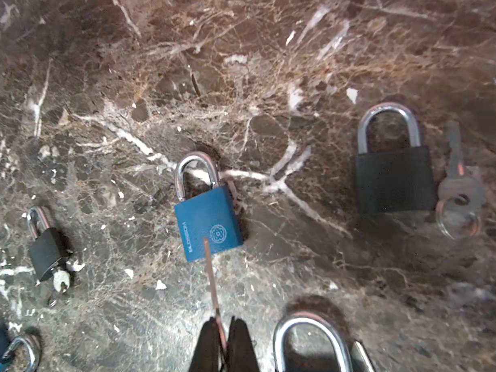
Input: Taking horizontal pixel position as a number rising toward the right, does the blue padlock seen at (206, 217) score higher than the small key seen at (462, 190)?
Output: no
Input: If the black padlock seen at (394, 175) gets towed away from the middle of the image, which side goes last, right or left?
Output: left
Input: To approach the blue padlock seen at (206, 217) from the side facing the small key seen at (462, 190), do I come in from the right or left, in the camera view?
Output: right
